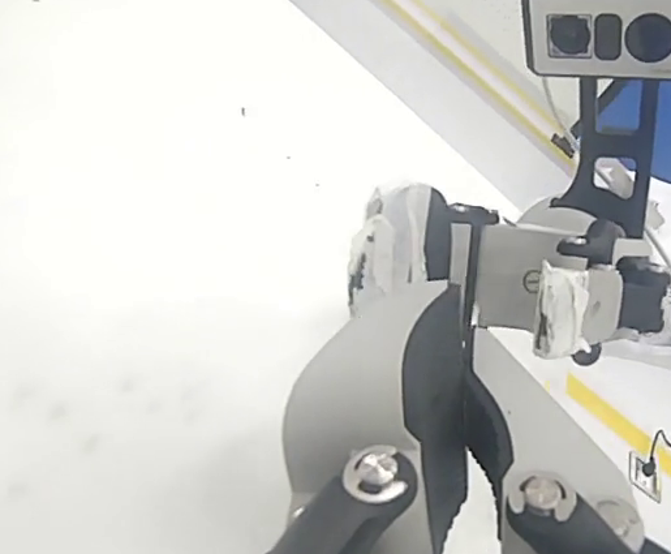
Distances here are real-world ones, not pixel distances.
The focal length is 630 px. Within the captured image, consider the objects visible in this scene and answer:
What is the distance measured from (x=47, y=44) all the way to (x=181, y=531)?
0.30 meters

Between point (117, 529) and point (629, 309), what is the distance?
0.20m

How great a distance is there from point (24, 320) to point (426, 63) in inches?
108.97

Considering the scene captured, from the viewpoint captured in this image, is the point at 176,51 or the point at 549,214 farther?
the point at 176,51

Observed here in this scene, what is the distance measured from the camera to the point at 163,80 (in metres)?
0.45

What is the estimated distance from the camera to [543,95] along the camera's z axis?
112.54 inches

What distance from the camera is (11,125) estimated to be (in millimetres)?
351

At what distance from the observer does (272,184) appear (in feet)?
1.43

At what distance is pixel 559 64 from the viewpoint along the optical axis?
0.23 m

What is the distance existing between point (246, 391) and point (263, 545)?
0.247ft

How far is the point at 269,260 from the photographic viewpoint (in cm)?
38.2

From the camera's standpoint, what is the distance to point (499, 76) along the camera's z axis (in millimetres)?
2897

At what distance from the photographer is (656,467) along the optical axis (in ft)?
6.00

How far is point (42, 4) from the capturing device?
17.05 inches

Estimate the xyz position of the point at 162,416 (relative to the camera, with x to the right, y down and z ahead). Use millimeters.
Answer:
(-72, 59, 280)

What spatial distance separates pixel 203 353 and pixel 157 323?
0.03 m

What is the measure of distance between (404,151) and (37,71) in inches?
11.61

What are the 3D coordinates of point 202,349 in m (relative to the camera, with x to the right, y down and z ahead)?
(-0.062, 0.035, 0.314)

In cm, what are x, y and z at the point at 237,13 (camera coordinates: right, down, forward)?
(-7.9, -22.0, 57.3)
